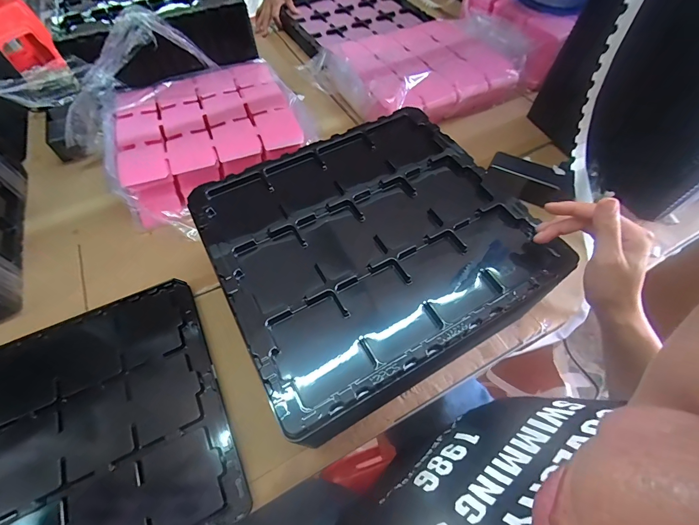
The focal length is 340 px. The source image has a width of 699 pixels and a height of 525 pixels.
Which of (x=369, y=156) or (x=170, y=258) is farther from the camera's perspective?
(x=170, y=258)

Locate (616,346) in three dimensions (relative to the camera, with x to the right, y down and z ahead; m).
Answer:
(0.284, 0.089, 0.358)

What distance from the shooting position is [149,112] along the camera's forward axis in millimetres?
654

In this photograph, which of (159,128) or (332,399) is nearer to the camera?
(332,399)

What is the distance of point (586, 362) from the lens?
92.7cm

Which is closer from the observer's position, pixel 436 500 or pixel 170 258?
pixel 436 500

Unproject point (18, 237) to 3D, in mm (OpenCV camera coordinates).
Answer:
(-577, -44, 589)

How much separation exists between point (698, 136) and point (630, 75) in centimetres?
22.6

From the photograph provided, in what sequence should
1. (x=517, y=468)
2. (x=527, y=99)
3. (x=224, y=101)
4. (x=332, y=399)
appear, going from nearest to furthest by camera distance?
(x=517, y=468) → (x=332, y=399) → (x=224, y=101) → (x=527, y=99)

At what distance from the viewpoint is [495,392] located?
0.771m

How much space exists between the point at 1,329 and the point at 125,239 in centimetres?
20.7

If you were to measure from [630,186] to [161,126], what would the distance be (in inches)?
34.86

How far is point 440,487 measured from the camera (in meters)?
0.278

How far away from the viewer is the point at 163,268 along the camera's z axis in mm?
571

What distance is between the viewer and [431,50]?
77.8cm

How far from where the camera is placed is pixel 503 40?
768 mm

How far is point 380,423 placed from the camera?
0.457 metres

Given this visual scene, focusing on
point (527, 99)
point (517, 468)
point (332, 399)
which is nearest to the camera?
point (517, 468)

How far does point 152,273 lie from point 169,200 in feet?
0.439

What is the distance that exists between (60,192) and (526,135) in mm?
953

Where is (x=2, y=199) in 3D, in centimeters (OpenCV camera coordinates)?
(-61.7, -11.2, 60.0)

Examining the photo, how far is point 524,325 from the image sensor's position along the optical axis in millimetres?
515

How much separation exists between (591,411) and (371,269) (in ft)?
0.775
